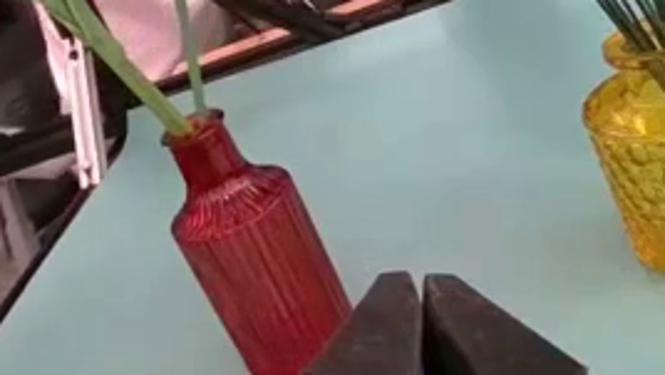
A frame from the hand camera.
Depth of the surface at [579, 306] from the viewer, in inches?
13.7
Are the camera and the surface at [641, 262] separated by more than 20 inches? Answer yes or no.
No
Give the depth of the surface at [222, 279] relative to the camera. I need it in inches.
14.1
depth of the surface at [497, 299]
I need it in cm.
37.3
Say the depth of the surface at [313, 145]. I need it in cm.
60.0
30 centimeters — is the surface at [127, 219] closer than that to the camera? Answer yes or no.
No
